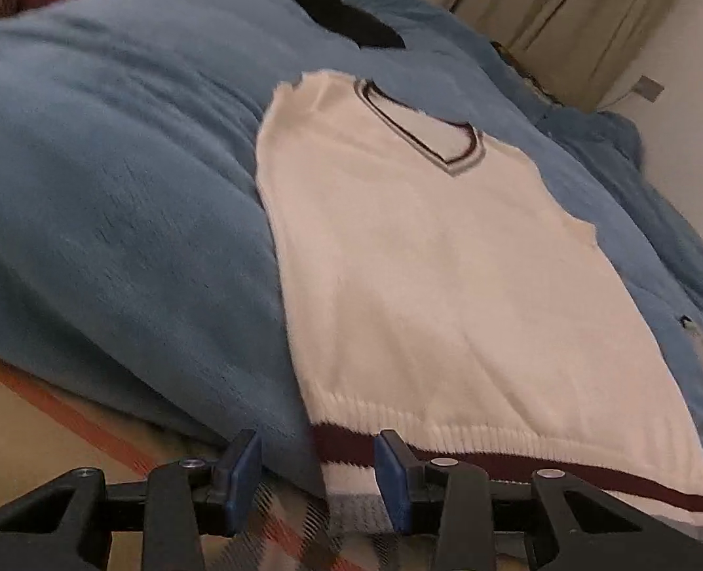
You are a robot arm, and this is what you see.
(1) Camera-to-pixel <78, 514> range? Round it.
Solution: 7 cm.
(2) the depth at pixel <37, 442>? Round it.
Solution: 14 cm.
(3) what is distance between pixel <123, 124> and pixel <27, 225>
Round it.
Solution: 8 cm.
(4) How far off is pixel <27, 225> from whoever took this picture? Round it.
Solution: 15 cm.
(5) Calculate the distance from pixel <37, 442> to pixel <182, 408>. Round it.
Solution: 6 cm.
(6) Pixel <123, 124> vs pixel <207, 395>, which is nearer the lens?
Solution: Pixel <207, 395>.
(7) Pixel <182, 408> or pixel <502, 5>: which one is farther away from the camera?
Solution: Pixel <502, 5>.
